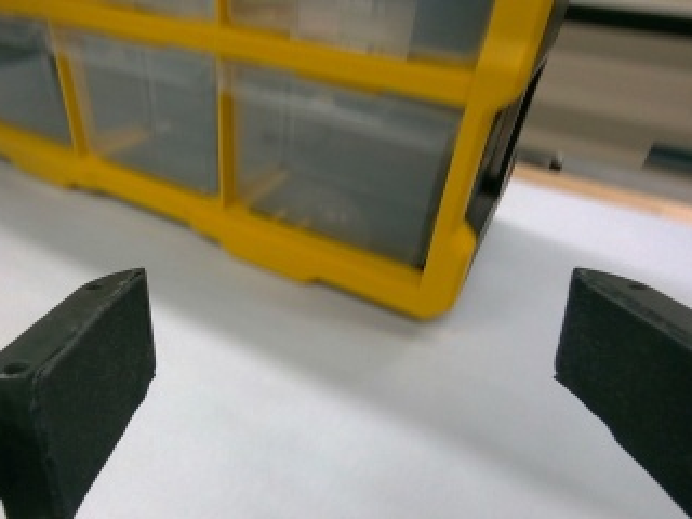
(1) Along the viewing direction, how far away is the spot at (366, 375)?
A: 1.1 inches
B: 8.1 inches
C: 2.2 inches
D: 4.2 inches
Solution: B
(2) What depth does the camera see the spot at (593, 429) at?
A: 16.6 inches
B: 7.7 inches
Solution: B
(3) please estimate depth for the spot at (658, 249)
A: 12.9 inches
B: 26.9 inches
C: 56.2 inches
Solution: A
(4) In this picture, how far from the camera is the spot at (91, 392)?
A: 1.5 inches
B: 2.8 inches
C: 5.1 inches
D: 9.5 inches
Solution: B
(5) Report the depth value at the spot at (29, 446).
A: 0.3 inches
B: 0.6 inches
C: 2.3 inches
D: 1.2 inches
Solution: C
